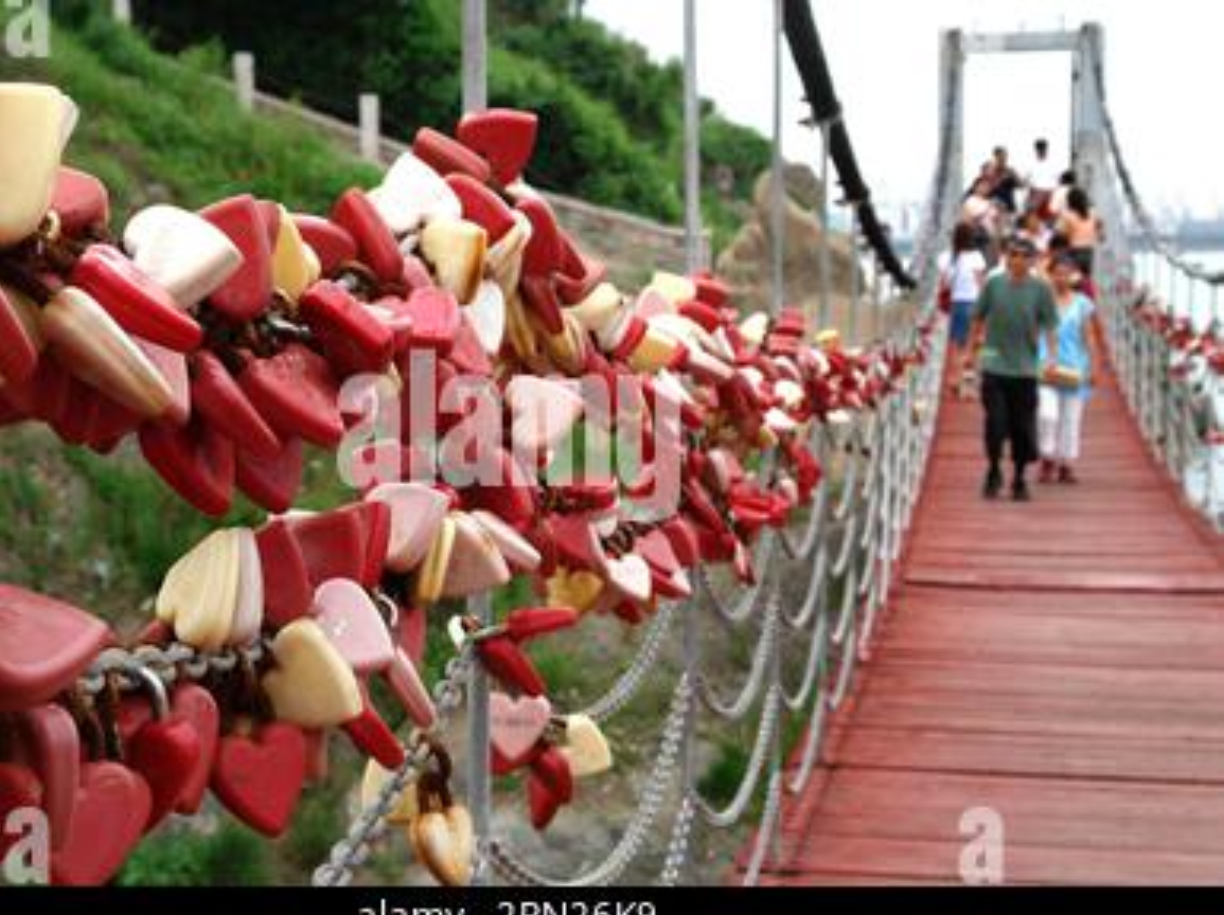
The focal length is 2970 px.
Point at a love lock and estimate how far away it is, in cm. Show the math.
Position in the image: (443, 827)
Edges: (437, 748), (453, 884)
Span in pixels = sqrt((453 - 437)^2 + (884 - 748)^2) = 137 px
Actual span: about 7.4 cm
Depth = focal length * actual span / span in pixels = 2970 * 7.4 / 137 = 160.4 cm
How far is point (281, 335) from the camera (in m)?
1.334
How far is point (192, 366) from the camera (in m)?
1.247
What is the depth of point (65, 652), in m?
1.103
